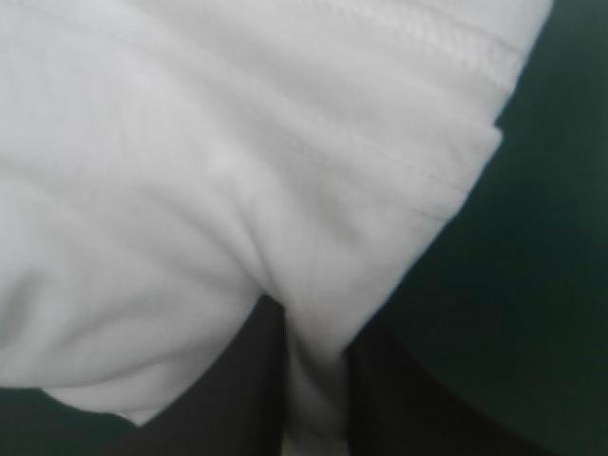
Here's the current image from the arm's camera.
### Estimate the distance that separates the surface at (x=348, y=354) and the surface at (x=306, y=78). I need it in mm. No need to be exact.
58 millimetres

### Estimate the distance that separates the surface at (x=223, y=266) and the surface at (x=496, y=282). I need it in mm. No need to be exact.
62 millimetres

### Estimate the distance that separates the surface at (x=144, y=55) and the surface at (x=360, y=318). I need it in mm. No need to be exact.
77 millimetres

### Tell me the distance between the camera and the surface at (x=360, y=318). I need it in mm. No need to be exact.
100 millimetres

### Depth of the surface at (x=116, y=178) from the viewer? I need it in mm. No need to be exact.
113 millimetres

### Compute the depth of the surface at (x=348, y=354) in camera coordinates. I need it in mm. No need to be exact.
96 millimetres

